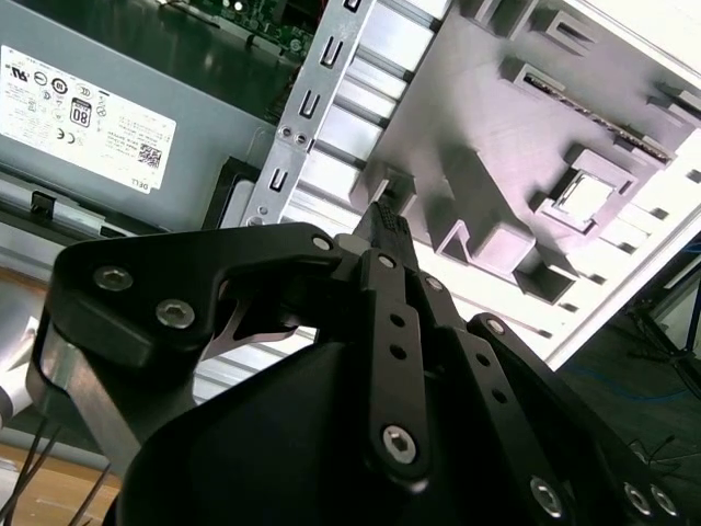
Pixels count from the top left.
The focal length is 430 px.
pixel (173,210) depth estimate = 8.8 inches
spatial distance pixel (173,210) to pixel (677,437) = 92.2 inches
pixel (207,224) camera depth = 8.5 inches
